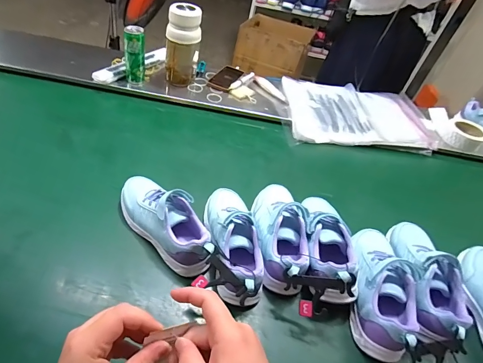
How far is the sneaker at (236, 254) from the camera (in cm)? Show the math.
Edges: (228, 188), (239, 306)
Actual size parallel to the image plane ≈ 21.0 cm
Size in pixels = √((239 - 228)² + (306 - 188)²) = 119 px
Focal length ≈ 320 px
Depth = focal length × actual size / size in pixels = 320 × 21.0 / 119 = 56.5 cm
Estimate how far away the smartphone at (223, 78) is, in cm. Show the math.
Edges: (207, 85), (244, 72)
Actual size parallel to the image plane ≈ 12.6 cm
Size in pixels = √((244 - 207)² + (85 - 72)²) = 39 px
Depth = focal length × actual size / size in pixels = 320 × 12.6 / 39 = 103.4 cm
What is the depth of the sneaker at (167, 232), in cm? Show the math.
Edges: (126, 180), (208, 265)
Actual size parallel to the image plane ≈ 21.7 cm
Size in pixels = √((208 - 126)² + (265 - 180)²) = 118 px
Depth = focal length × actual size / size in pixels = 320 × 21.7 / 118 = 58.8 cm
